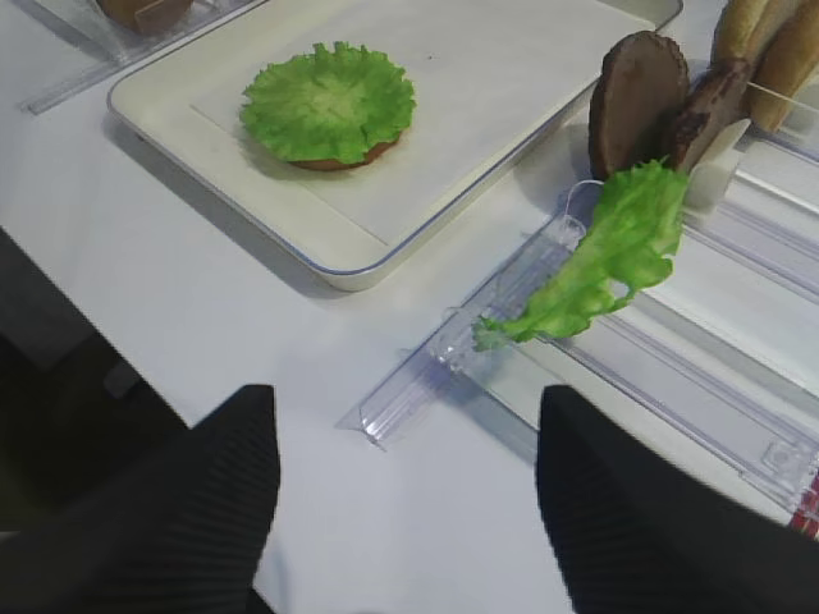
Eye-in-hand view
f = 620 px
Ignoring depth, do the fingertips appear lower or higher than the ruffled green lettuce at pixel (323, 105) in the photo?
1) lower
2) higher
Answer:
1
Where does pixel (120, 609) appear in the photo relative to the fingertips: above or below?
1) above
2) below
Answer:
2
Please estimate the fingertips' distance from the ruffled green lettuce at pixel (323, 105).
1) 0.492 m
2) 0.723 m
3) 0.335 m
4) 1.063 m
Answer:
3
